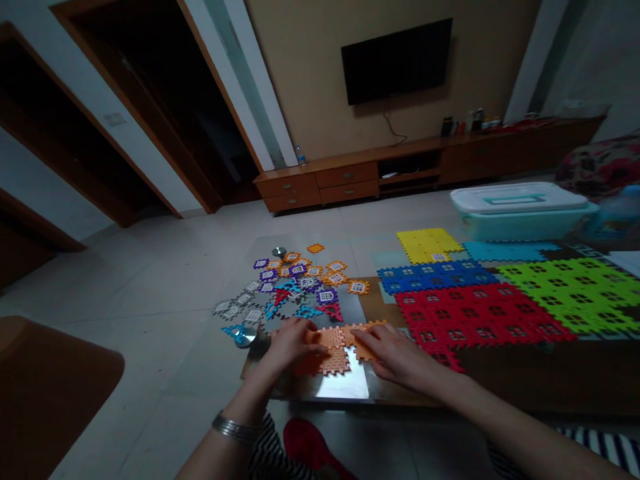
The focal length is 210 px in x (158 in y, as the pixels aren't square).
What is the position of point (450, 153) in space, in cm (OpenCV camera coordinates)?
(94.8, -84.3, 156.1)

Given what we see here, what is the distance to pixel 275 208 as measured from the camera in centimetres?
194.2

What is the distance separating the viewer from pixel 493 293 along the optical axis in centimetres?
46.4

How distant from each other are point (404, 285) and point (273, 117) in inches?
76.67

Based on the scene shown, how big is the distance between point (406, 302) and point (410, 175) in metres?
1.688

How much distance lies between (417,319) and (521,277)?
27.8 centimetres

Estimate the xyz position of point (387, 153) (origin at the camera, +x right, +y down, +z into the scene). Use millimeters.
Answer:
(649, -1107, 2039)

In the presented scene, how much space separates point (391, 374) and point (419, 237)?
505 millimetres

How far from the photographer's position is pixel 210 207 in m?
2.576

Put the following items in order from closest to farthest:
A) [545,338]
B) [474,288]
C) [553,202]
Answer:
[545,338]
[474,288]
[553,202]

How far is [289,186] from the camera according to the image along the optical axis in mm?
1796

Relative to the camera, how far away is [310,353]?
0.356 m

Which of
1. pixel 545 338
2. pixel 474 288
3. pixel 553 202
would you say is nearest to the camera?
pixel 545 338

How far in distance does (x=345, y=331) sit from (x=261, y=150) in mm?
2023

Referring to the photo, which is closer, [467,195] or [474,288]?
[474,288]

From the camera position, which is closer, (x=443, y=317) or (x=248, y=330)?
(x=443, y=317)

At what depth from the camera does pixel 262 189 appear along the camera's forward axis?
1755mm

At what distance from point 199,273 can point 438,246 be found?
1560 millimetres

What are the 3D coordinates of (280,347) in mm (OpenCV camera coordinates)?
(-63, 222, 332)

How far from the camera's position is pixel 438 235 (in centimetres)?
67.3

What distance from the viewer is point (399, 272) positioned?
1.838 feet

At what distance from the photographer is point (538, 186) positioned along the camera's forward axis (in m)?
0.629

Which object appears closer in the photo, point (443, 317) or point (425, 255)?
point (443, 317)
